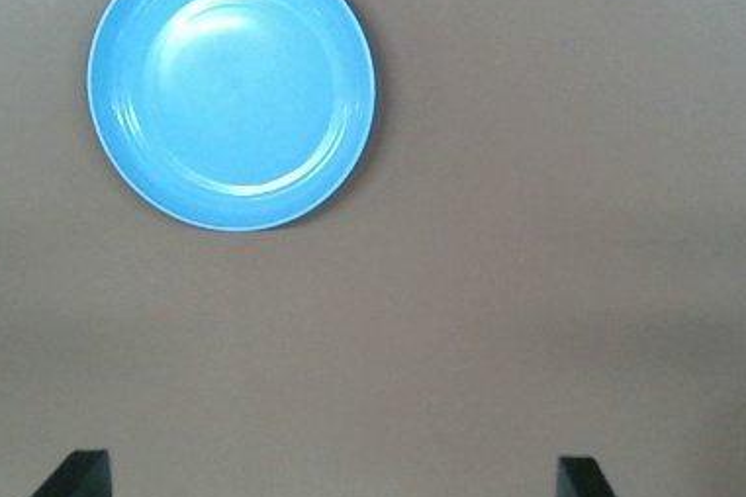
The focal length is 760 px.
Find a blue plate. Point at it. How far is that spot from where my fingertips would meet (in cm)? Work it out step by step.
Where the fingertips would meet: at (340, 474), depth ≈ 16.4 cm
Blue plate: at (232, 63), depth ≈ 54.0 cm
Forward = object depth - fingertip depth = 54.0 - 16.4 = 37.6 cm
Right of the fingertips ≈ -10.2 cm
Down from the fingertips ≈ -15.6 cm
Straight-line distance = sqrt(forward^2 + right^2 + down^2) = sqrt(37.6^2 + (-10.2)^2 + (-15.6)^2) = 42.0 cm
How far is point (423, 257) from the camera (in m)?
0.566
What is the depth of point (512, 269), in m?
0.565
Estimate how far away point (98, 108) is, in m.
0.532
